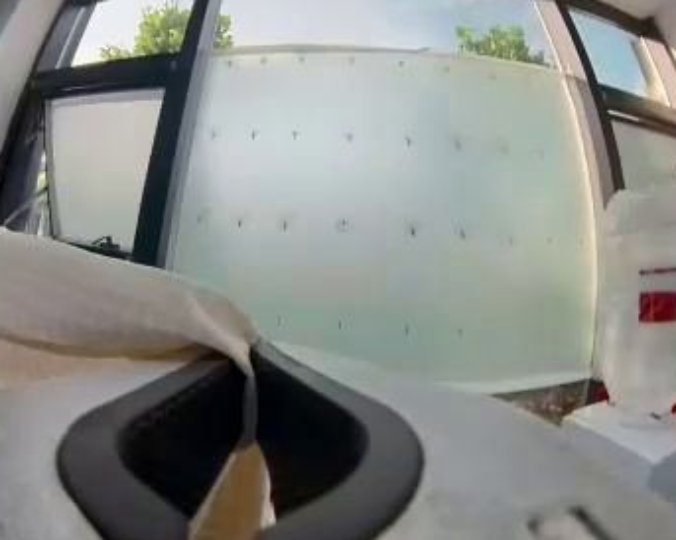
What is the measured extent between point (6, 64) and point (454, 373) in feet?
7.227

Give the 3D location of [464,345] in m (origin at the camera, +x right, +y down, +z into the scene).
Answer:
(0.414, 0.254, 1.008)

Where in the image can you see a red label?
[655,280]

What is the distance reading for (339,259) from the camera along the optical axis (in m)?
0.965

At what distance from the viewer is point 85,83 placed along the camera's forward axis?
2.573ft

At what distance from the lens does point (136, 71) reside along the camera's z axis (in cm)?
80.7

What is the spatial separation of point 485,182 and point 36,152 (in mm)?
1968

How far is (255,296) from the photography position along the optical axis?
3.093 feet

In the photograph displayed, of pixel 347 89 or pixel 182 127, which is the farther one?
pixel 347 89

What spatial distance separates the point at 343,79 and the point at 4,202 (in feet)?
5.152

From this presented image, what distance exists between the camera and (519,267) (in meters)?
1.027

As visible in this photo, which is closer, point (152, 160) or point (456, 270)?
point (152, 160)

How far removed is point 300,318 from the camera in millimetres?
956

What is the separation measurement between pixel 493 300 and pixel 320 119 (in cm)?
85.4

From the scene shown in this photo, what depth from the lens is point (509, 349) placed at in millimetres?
1026

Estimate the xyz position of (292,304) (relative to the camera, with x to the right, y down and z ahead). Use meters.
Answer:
(-0.140, 0.112, 0.954)

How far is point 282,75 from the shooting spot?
943mm
